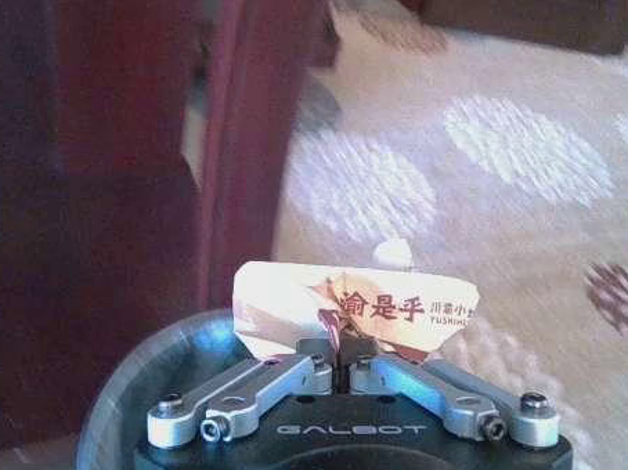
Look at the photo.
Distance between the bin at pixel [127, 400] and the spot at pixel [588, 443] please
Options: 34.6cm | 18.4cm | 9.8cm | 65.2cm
65.2cm
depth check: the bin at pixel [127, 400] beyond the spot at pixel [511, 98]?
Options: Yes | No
No
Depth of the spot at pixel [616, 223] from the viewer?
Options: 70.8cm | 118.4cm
118.4cm
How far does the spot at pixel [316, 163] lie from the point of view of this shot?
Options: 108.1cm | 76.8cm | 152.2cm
108.1cm
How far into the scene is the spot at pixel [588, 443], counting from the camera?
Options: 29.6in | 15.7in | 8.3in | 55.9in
29.6in
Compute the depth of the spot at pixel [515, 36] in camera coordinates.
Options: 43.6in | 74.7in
74.7in
